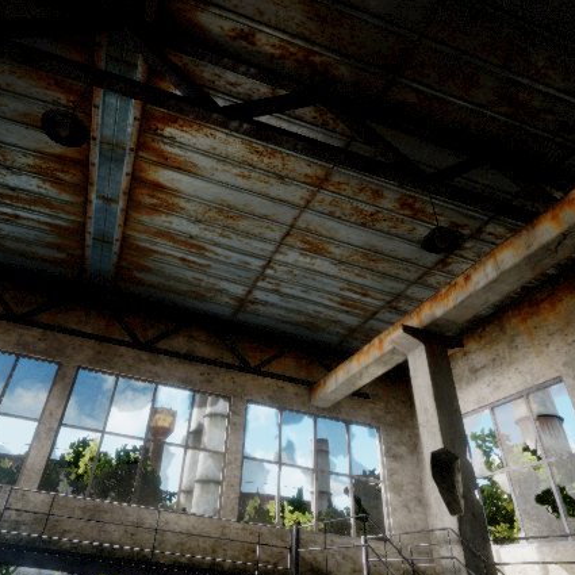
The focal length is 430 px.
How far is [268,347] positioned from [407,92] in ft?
24.5

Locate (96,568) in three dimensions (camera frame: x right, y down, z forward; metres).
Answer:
(-2.71, 3.96, 6.08)

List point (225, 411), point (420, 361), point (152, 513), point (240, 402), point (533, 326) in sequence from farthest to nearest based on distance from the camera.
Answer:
point (225, 411) → point (240, 402) → point (533, 326) → point (152, 513) → point (420, 361)

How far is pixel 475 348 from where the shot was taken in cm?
1106

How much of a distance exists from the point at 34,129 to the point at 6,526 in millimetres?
7185

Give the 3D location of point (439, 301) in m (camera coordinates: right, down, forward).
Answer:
(2.52, 0.21, 7.82)

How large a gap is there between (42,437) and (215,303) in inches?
191

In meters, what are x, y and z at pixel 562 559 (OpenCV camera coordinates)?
(4.53, 4.54, 8.29)

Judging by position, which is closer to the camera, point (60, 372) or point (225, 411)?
point (60, 372)

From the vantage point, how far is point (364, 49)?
18.7 ft

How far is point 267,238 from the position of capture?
8892mm

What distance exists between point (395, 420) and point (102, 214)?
30.2 ft

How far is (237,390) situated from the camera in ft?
35.7

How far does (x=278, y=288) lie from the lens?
1039 centimetres

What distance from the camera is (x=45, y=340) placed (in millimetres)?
9489

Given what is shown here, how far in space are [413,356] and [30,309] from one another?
27.8 feet

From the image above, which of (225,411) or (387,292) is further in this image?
(225,411)

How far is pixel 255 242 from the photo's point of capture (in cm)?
901

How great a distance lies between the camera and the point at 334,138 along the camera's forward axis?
6.85 m

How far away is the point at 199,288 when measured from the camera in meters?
10.5

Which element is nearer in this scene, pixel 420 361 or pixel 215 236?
pixel 420 361

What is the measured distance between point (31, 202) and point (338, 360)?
8.78 metres

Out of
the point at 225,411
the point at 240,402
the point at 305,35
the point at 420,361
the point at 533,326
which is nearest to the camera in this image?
the point at 305,35
